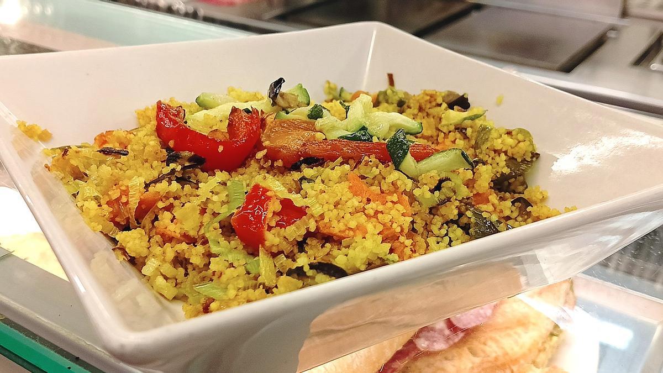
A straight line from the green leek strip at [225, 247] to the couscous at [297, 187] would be 0.045 meters long.
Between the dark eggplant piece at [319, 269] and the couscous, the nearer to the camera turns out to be the dark eggplant piece.
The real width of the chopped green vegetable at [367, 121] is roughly 0.017 meters.
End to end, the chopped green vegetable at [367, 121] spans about 0.048 meters.
